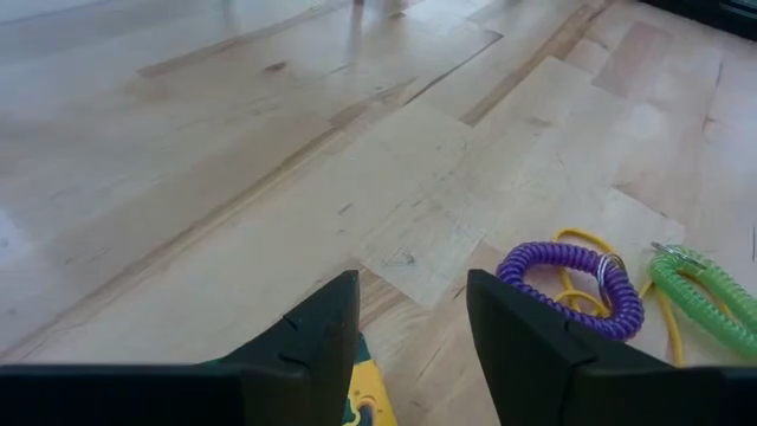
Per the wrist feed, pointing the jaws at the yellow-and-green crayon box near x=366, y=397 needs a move down.
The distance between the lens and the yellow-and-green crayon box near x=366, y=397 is 11 cm.
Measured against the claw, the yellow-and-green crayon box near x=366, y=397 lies left.
